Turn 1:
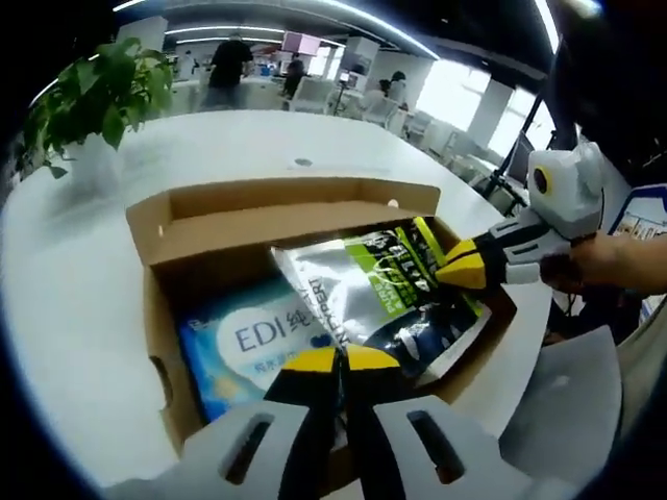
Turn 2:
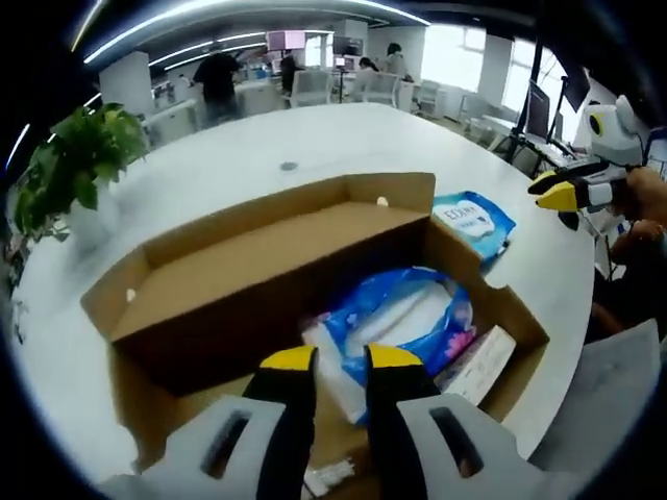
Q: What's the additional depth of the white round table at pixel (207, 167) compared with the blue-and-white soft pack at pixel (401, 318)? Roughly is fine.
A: 27 centimeters
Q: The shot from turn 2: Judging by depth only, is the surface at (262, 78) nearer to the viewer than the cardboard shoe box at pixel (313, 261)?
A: no
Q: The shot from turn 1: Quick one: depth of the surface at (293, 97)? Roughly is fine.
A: 201 centimeters
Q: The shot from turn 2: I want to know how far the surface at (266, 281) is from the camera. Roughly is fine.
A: 13 centimeters
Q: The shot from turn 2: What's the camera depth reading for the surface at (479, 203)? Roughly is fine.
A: 30 centimeters
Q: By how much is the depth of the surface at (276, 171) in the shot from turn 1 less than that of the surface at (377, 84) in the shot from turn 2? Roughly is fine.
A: 184 centimeters
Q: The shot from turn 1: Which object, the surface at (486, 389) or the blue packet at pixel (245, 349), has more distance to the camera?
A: the surface at (486, 389)
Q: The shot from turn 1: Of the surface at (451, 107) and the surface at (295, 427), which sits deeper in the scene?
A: the surface at (451, 107)
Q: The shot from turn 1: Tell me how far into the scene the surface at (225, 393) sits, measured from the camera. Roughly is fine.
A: 11 centimeters
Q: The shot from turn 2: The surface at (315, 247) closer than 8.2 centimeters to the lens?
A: no
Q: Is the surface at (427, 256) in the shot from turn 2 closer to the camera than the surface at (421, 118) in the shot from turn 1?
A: yes
